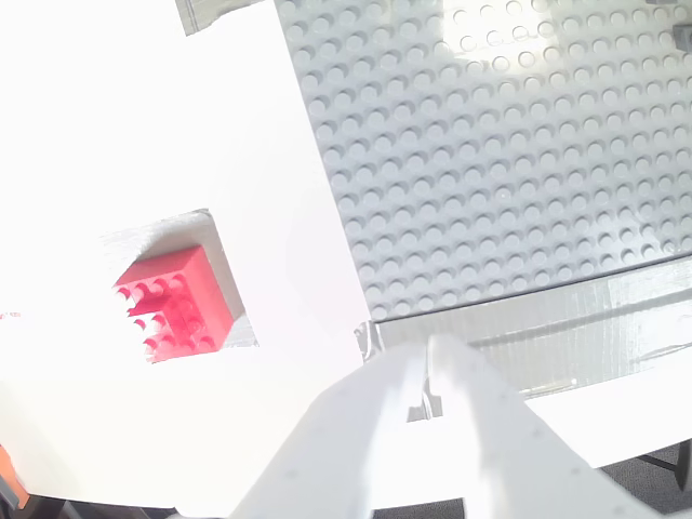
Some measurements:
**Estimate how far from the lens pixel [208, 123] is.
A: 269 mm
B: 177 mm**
B: 177 mm

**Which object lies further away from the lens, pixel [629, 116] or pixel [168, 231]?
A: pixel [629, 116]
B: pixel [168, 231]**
B: pixel [168, 231]

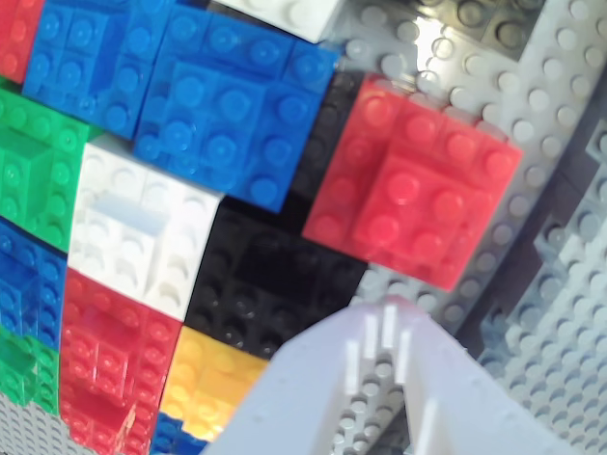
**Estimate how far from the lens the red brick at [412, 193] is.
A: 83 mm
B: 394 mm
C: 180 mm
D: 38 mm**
A: 83 mm

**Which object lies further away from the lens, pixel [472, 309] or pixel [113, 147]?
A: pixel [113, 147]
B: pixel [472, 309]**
B: pixel [472, 309]

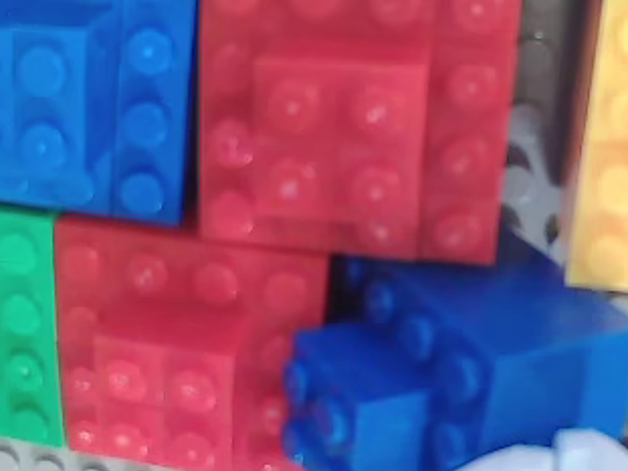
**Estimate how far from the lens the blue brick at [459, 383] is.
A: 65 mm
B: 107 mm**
B: 107 mm

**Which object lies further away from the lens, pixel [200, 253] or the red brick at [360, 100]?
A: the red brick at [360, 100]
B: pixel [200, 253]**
B: pixel [200, 253]

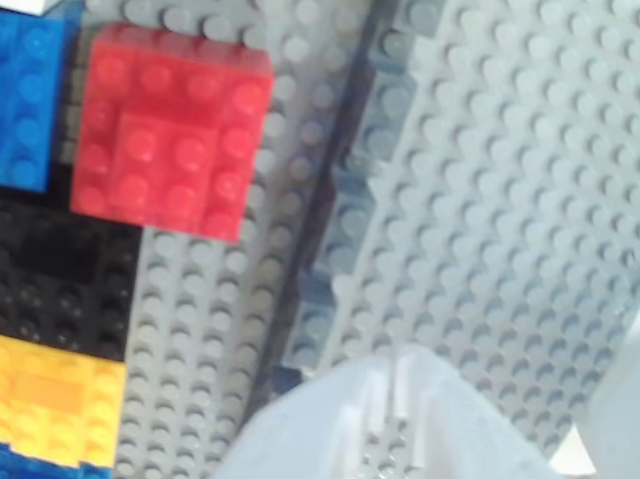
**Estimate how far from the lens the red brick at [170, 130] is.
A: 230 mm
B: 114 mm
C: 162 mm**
B: 114 mm

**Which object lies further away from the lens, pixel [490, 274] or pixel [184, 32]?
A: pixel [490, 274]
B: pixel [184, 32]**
A: pixel [490, 274]

